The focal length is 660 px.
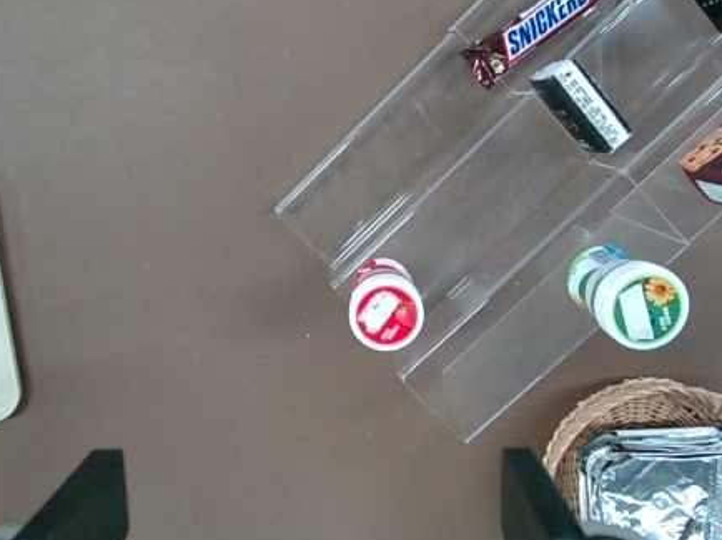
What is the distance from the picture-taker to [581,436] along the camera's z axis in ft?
2.056

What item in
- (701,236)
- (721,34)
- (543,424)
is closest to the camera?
(721,34)

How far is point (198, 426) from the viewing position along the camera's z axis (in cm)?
65.4

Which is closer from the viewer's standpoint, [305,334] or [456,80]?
[456,80]

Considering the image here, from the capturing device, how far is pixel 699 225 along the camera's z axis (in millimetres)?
542

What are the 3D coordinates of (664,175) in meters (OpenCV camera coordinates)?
(0.249, -0.078, 0.541)

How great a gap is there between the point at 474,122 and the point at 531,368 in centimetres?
22.4

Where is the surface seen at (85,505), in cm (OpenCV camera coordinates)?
(-4.9, 4.2, 12.2)

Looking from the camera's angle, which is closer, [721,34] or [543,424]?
[721,34]

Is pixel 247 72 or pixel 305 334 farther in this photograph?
pixel 305 334

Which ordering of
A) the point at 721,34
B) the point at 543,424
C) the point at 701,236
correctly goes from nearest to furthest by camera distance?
the point at 721,34 < the point at 701,236 < the point at 543,424

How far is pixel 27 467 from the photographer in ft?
2.201

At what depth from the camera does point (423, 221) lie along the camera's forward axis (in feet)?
1.987

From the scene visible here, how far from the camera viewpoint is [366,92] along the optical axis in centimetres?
58.4

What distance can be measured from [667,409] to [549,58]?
1.108ft

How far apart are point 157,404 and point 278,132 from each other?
0.289 metres

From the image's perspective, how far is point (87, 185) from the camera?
605 millimetres

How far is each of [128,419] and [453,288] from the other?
33.9 cm

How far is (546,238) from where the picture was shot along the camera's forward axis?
0.602 m

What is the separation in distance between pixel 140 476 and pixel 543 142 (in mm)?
515

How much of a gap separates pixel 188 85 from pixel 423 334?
1.010 ft

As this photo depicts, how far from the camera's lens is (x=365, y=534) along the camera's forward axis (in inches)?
26.60

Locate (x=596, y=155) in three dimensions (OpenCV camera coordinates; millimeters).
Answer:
(190, -93, 529)
